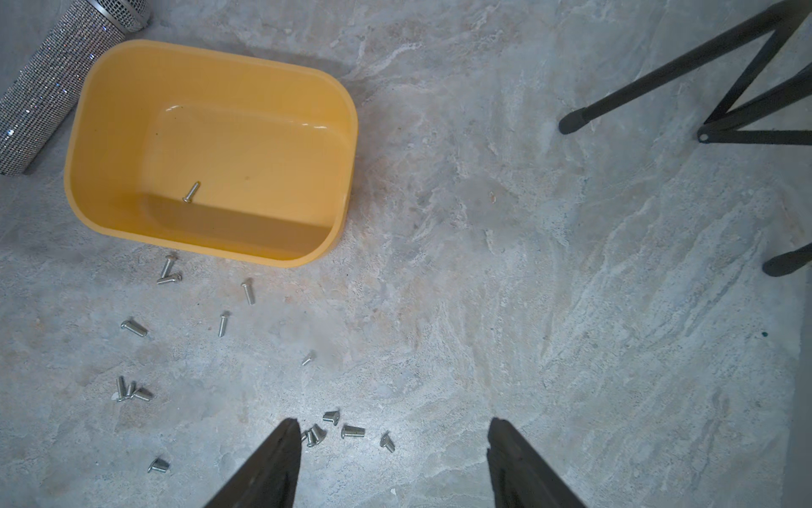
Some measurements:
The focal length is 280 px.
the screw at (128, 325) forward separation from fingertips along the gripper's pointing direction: 18.2 centimeters
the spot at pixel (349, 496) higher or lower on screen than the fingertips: lower
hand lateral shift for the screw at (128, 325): left: 28.5 centimeters
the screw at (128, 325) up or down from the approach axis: down
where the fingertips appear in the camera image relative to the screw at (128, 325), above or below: below
